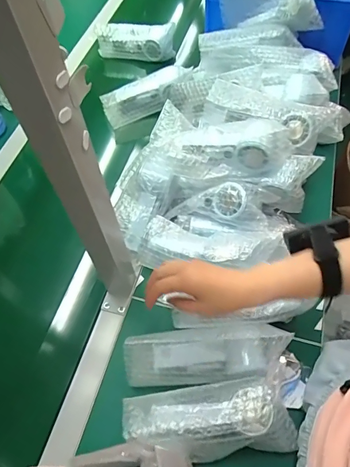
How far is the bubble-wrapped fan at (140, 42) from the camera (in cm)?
91.7
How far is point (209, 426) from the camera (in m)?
0.423
